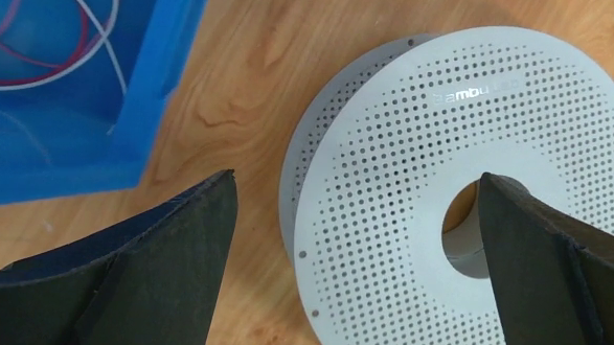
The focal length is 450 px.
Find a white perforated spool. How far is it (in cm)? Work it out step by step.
Position in the image: (495, 101)
Edges: (324, 344), (596, 66)
Span in pixels = sqrt((596 - 324)^2 + (344 - 66)^2) = 389 px
Real span ≈ 19.2 cm
Depth = focal length * real span / span in pixels = 450 * 19.2 / 389 = 22.2 cm
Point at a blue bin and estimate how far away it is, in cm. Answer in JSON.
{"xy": [51, 140], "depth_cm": 17.1}
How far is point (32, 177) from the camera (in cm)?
14.0
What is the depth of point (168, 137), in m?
0.241
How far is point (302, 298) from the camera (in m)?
0.204
